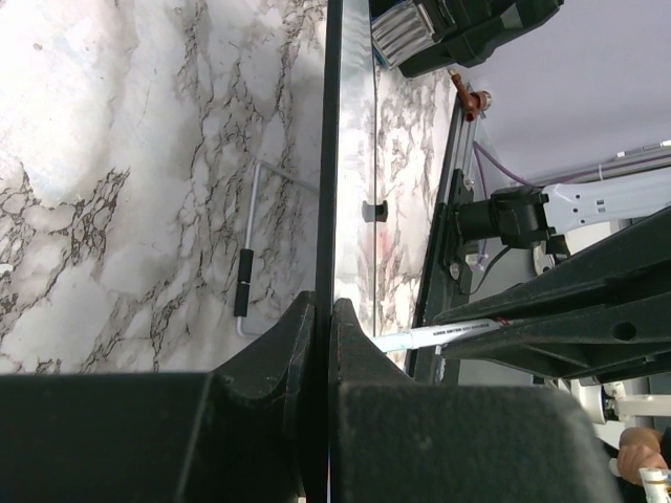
what is the distance from camera to the surface at (198, 60) minus the distance to the surface at (558, 279)
[1] 12.2 cm
[2] 21.5 cm
[3] 37.8 cm
[4] 6.9 cm
Answer: 1
depth from camera for the surface at (432, 254)
[1] 107.3 cm
[2] 33.2 cm
[3] 59.7 cm
Answer: 3
I'm trying to figure out if the surface at (404, 115) or the surface at (482, 427) is closer to the camera. Which?
[1] the surface at (482, 427)
[2] the surface at (404, 115)
Answer: 1
distance camera the surface at (246, 170)
[1] 69.7 cm
[2] 139.8 cm
[3] 34.8 cm
Answer: 3
Estimate how far from the lens the surface at (556, 60) is.
[1] 72.7 cm
[2] 41.8 cm
Answer: 1
Estimate how far the surface at (556, 60) lies from the surface at (558, 279) in the physical scene.
[1] 70.0 cm
[2] 102.2 cm
Answer: 1
The surface at (482, 427) and the surface at (404, 115): distance?
[1] 113.0 cm
[2] 402.1 cm
[3] 59.9 cm
[4] 213.1 cm
Answer: 3
